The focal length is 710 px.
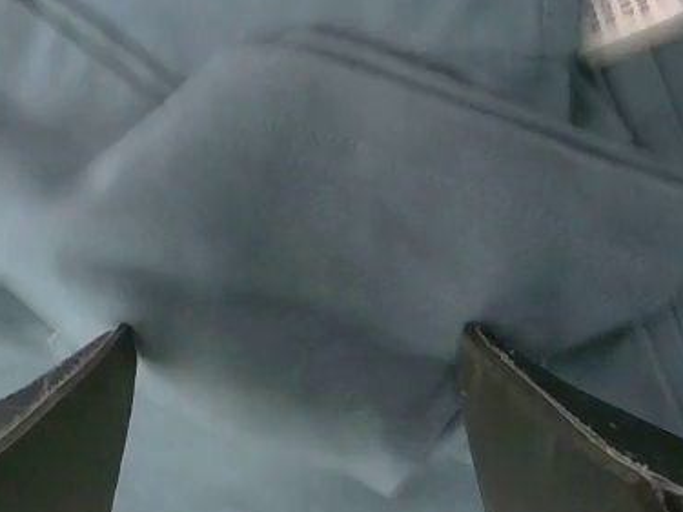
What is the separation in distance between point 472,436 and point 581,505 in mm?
58

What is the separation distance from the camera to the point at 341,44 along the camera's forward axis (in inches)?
5.61

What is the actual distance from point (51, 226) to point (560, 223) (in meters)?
0.111

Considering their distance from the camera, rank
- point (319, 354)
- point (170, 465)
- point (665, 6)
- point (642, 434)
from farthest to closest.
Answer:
1. point (170, 465)
2. point (319, 354)
3. point (665, 6)
4. point (642, 434)

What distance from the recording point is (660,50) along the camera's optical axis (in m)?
0.130

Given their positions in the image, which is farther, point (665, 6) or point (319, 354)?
point (319, 354)

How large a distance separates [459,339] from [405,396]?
1.7 centimetres

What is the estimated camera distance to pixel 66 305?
0.164m

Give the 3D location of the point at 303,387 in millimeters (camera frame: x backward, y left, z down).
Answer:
(-152, 8, 28)

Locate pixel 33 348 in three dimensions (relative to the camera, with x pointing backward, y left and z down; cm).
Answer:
(-19.2, 8.5, 2.6)

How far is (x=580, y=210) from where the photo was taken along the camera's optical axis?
13.3 centimetres

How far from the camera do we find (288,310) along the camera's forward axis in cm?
15.1

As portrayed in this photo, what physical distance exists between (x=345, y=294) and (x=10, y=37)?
10.5cm

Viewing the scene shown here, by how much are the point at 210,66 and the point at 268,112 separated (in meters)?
0.019

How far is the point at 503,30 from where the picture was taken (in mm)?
137

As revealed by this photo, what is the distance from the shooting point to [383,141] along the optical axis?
141mm

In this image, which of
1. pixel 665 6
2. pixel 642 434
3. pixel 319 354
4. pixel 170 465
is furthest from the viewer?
pixel 170 465

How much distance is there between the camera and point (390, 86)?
0.140 m

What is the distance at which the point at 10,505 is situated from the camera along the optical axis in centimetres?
8.5

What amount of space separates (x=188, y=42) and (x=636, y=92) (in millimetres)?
94

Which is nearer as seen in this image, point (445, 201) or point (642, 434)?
point (642, 434)

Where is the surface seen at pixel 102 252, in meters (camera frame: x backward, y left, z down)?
(-0.156, 0.053, -0.001)

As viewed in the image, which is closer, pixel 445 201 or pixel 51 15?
pixel 445 201
